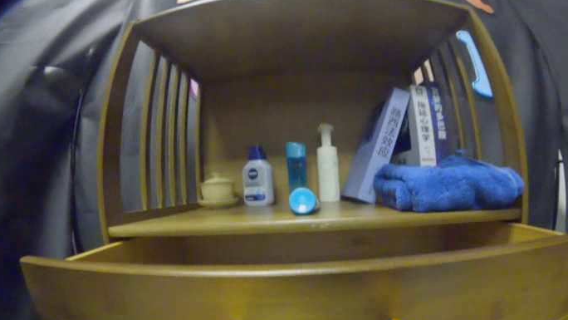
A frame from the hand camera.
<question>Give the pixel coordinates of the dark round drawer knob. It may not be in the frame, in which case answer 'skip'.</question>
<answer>skip</answer>
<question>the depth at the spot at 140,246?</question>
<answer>The spot at 140,246 sits about 12.1 inches away.</answer>
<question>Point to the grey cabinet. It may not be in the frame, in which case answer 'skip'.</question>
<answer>skip</answer>
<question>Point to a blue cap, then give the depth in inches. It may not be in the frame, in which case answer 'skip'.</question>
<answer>304,202, 12.5 inches</answer>
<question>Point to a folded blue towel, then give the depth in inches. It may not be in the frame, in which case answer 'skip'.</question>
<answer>448,184, 10.0 inches</answer>
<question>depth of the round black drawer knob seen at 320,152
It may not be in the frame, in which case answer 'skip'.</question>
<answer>skip</answer>
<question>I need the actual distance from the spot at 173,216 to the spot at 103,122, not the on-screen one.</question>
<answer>Approximately 8.2 inches.</answer>
